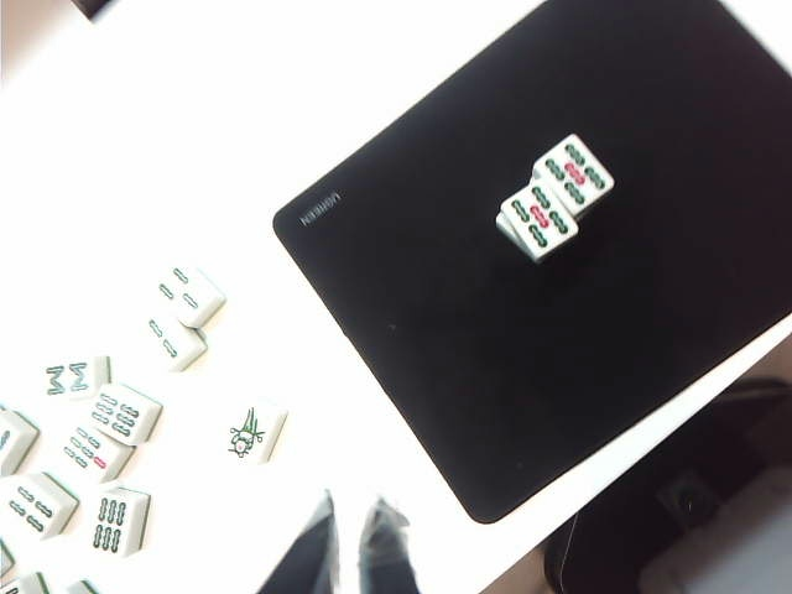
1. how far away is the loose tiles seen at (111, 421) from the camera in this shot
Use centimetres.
Somewhere near 43.6 centimetres.
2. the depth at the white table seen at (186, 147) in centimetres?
47.5 centimetres from the camera.
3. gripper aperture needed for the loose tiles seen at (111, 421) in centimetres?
Roughly 4.8 centimetres.
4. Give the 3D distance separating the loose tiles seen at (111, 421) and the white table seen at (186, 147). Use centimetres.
Approximately 22.9 centimetres.
